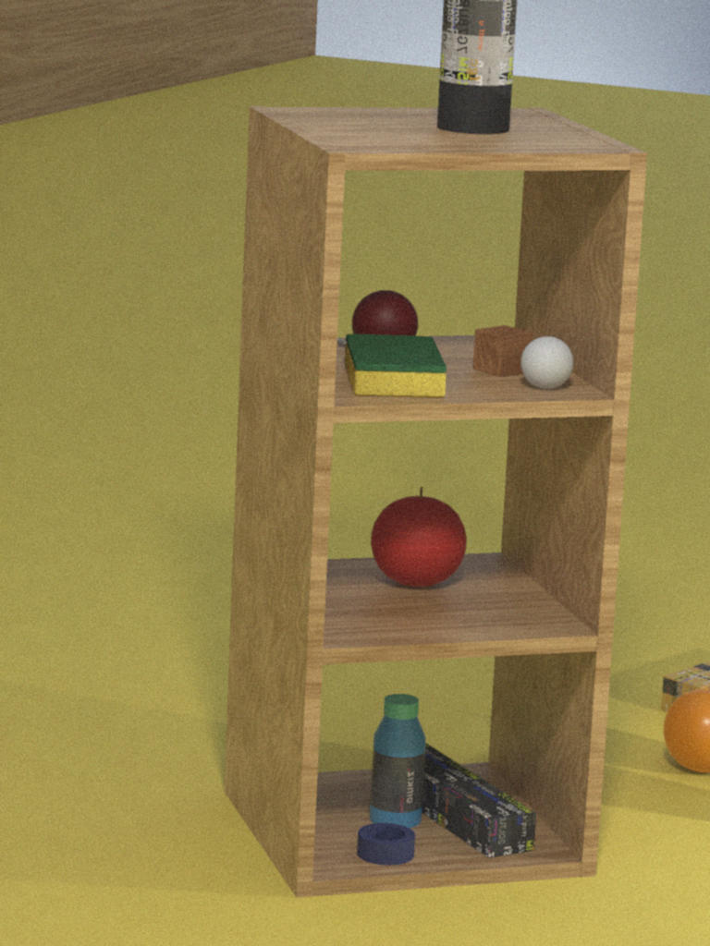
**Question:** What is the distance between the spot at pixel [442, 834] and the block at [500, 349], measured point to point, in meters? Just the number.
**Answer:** 0.43

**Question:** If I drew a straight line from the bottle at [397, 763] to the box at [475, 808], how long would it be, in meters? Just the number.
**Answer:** 0.08

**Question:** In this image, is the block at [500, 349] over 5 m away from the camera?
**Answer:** No

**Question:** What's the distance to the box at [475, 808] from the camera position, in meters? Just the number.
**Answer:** 2.58

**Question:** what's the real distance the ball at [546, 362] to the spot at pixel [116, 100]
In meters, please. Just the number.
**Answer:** 4.61

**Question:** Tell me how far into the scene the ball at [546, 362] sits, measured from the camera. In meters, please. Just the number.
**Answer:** 2.47

